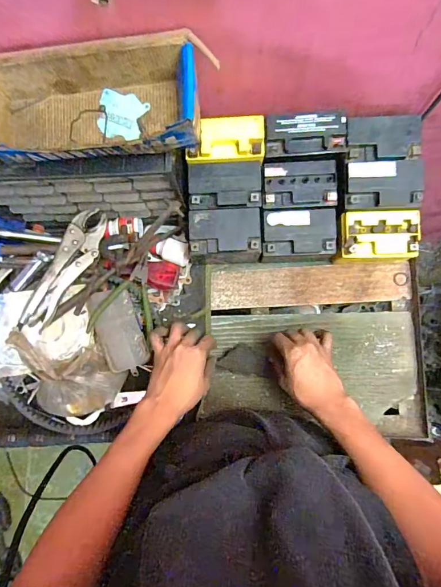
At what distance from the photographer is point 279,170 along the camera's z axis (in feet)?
1.934

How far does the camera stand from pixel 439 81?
56.6 cm

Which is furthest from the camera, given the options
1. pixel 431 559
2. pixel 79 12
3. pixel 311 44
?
pixel 311 44

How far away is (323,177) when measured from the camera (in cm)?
59.1

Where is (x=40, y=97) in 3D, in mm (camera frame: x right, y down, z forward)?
(-229, -248, 492)

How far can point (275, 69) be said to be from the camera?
0.522 metres

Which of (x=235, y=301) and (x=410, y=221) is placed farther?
(x=235, y=301)

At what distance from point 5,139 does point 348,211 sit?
47.7cm

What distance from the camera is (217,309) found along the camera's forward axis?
2.197 feet

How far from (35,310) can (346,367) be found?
0.505 m

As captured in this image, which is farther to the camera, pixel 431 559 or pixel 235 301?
pixel 235 301

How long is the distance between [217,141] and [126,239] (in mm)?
214

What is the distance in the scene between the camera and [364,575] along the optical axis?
0.852ft

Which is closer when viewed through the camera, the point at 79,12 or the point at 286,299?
the point at 79,12

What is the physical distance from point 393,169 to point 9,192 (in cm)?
54.9

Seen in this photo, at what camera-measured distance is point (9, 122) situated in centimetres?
48.6

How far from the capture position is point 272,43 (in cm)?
47.8

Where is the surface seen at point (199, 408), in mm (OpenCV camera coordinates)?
(-35, 195, 643)

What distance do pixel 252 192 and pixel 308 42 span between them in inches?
7.64

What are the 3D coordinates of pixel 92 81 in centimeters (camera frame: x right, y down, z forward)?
(-15.9, -26.1, 48.2)

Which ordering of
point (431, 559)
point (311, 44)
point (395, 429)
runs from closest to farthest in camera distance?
point (431, 559), point (311, 44), point (395, 429)

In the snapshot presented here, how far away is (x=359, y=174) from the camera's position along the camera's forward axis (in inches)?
23.09

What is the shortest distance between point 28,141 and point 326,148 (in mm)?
409
